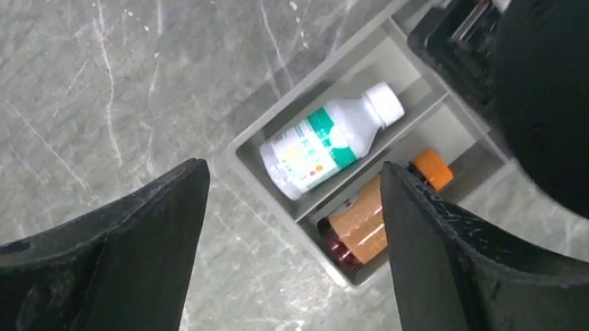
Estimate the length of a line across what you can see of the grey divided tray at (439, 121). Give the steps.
Actual span ≈ 14.1 cm
Endpoints: (342, 46), (470, 193)
Apparent span = √((470 − 342)² + (193 − 46)²) = 195 px
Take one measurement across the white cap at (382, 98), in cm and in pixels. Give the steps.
Actual span ≈ 2.7 cm
Endpoints: (374, 86), (396, 119)
Apparent span = √((396 − 374)² + (119 − 86)²) = 40 px
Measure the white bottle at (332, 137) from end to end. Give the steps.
Actual span ≈ 10.1 cm
Endpoints: (270, 177), (396, 97)
Apparent span = √((396 − 270)² + (177 − 97)²) = 149 px
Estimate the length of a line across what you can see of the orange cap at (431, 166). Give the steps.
Actual span ≈ 2.8 cm
Endpoints: (420, 153), (446, 184)
Apparent span = √((446 − 420)² + (184 − 153)²) = 40 px
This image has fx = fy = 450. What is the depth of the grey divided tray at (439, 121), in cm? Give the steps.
Depth = focal length × actual span ÷ apparent span = 450 × 14.1 ÷ 195 = 32.5 cm
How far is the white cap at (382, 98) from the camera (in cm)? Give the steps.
Depth = focal length × actual span ÷ apparent span = 450 × 2.7 ÷ 40 = 30.4 cm
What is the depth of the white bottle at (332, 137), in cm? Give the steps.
Depth = focal length × actual span ÷ apparent span = 450 × 10.1 ÷ 149 = 30.5 cm
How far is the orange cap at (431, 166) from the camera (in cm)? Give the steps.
Depth = focal length × actual span ÷ apparent span = 450 × 2.8 ÷ 40 = 31.5 cm
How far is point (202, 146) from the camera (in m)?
0.339
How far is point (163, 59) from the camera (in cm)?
33.2
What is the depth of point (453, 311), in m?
0.082
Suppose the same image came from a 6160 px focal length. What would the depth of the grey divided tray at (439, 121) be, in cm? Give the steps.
Depth = focal length × actual span ÷ apparent span = 6160 × 14.1 ÷ 195 = 445.4 cm
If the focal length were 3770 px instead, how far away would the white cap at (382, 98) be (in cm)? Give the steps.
Depth = focal length × actual span ÷ apparent span = 3770 × 2.7 ÷ 40 = 254.5 cm
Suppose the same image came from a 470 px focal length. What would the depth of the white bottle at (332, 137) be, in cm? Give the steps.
Depth = focal length × actual span ÷ apparent span = 470 × 10.1 ÷ 149 = 31.9 cm
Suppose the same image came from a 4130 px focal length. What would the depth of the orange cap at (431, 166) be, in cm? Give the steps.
Depth = focal length × actual span ÷ apparent span = 4130 × 2.8 ÷ 40 = 289.1 cm
